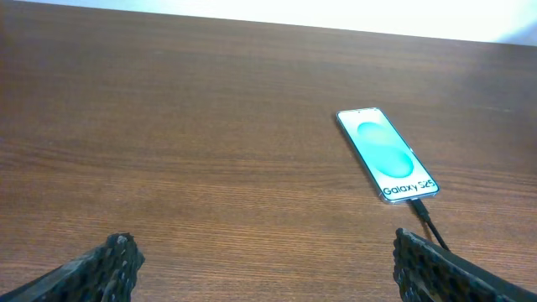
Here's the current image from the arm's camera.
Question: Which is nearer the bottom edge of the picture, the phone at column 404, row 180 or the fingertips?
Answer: the fingertips

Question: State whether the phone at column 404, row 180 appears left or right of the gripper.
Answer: right

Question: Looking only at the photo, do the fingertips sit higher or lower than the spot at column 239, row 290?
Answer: higher

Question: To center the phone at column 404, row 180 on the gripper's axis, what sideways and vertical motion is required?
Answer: 15.4 cm right, 9.4 cm down

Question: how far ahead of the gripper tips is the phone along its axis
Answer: roughly 19.3 cm

